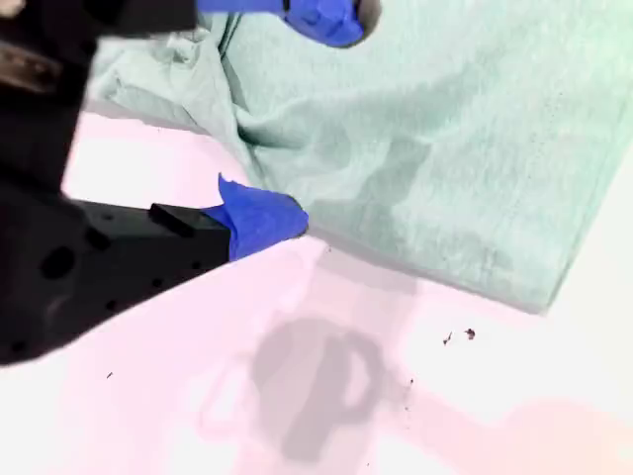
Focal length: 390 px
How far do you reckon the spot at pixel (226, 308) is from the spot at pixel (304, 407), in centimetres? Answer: 5.7 centimetres.
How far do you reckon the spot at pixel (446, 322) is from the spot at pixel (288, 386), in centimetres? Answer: 6.5 centimetres.
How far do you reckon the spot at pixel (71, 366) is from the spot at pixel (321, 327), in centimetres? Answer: 17.3 centimetres.
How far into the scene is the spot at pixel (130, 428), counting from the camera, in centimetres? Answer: 18.8 centimetres.
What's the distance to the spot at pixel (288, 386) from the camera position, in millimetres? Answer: 148 millimetres.
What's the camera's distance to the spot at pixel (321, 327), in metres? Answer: 0.147 metres.
